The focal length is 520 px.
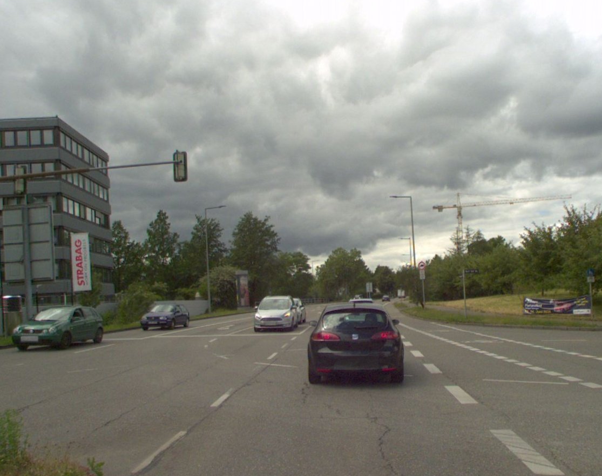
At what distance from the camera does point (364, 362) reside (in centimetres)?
838

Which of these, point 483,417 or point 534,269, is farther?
point 534,269

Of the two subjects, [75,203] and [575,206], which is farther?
[75,203]

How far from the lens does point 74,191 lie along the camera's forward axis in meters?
58.4

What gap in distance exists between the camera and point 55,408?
795 cm

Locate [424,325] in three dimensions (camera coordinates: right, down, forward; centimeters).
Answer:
(657, 456, 2687)

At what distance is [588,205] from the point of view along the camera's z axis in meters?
34.6

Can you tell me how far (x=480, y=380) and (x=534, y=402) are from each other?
205cm

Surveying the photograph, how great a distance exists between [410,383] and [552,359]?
4732 mm

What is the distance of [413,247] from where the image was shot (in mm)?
46534

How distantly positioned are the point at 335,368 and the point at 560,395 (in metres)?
3.47

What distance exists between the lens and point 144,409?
7.48 metres

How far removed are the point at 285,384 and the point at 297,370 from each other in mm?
2072

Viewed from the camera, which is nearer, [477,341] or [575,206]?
[477,341]

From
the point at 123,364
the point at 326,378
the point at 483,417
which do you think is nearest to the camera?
the point at 483,417

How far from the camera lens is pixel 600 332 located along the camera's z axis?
2112 cm

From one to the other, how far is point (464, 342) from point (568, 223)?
23.1 m

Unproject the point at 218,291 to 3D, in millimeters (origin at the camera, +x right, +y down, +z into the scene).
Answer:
(-9994, 6644, 64884)

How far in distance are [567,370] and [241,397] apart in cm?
644

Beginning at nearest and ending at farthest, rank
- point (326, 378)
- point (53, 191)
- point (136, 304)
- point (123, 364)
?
point (326, 378) < point (123, 364) < point (136, 304) < point (53, 191)

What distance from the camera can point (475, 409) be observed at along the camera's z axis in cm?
679

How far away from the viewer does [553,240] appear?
3543 centimetres

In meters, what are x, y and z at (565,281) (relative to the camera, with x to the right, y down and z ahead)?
(14.92, 2.41, 28.61)
